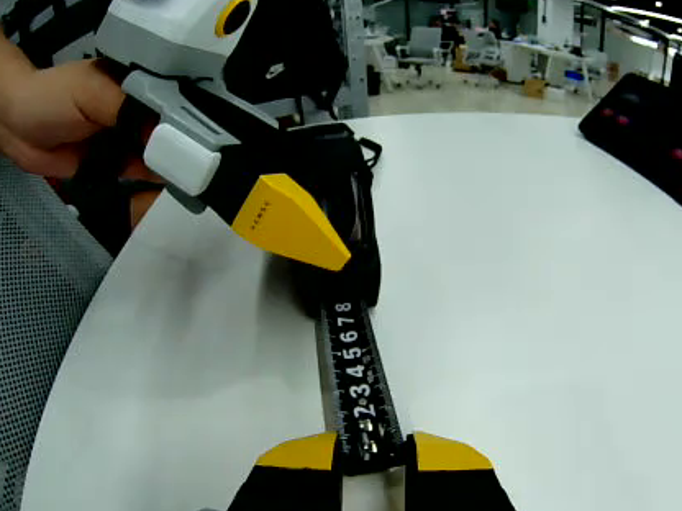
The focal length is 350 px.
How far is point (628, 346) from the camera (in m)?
0.16
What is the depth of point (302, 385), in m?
0.16
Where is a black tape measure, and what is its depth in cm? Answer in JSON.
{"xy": [364, 413], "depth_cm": 11.6}
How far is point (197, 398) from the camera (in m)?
0.15
